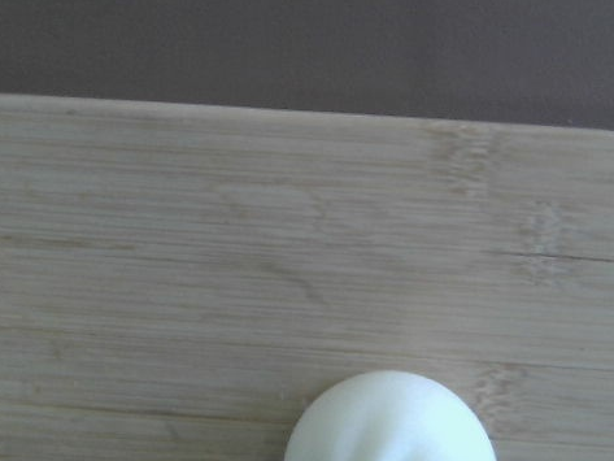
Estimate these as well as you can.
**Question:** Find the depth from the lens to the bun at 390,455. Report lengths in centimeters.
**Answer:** ~13.6 cm.

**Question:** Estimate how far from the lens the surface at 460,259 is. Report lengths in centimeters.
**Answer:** ~16.0 cm.

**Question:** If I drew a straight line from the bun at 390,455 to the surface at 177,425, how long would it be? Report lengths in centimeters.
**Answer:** ~7.0 cm.

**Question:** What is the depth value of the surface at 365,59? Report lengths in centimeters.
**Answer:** ~17.4 cm.

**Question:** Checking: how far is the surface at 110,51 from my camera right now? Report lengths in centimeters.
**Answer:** ~18.0 cm.

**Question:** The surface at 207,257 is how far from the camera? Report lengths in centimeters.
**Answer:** ~16.8 cm.

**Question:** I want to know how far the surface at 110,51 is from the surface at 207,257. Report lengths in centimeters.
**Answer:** ~6.8 cm.

